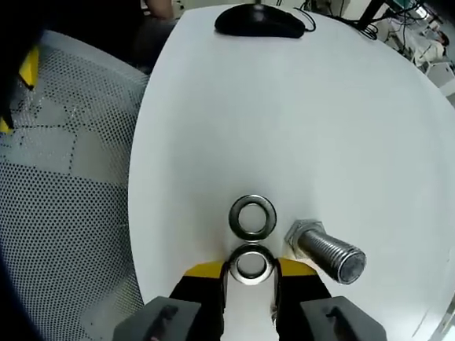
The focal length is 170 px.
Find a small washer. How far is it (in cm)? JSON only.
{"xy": [245, 200], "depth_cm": 12.6}
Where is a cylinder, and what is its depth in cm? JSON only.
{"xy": [341, 259], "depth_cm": 6.0}
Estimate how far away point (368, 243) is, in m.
0.123
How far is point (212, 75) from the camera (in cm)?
13.5
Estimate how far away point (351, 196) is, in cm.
12.6
